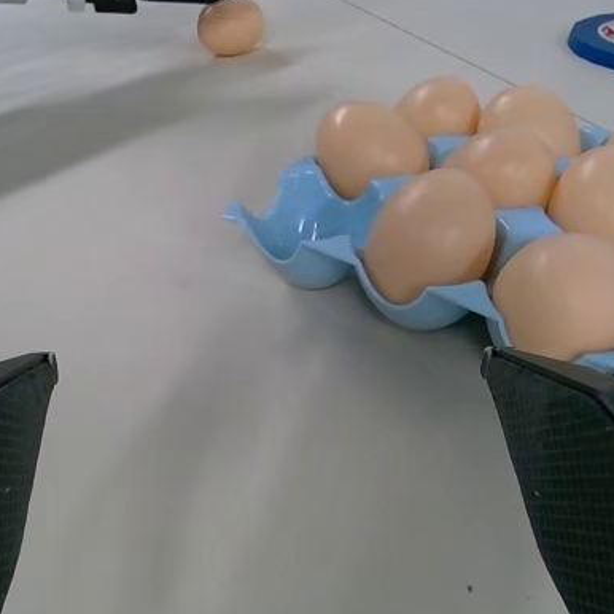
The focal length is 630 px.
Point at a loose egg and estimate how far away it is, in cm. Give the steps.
Position in the image: (229, 27)
Edges: (200, 38), (263, 17)
Size in the image = √((263 - 200)² + (38 - 17)²) = 66 px
True size ≈ 5.0 cm
Distance from the camera = focal length × true size / size in the image = 630 × 5.0 / 66 = 47.7 cm
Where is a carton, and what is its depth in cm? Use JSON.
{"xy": [288, 244], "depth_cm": 26.2}
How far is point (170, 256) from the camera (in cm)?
28.2
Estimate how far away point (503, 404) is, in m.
0.10
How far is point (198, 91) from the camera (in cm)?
44.5
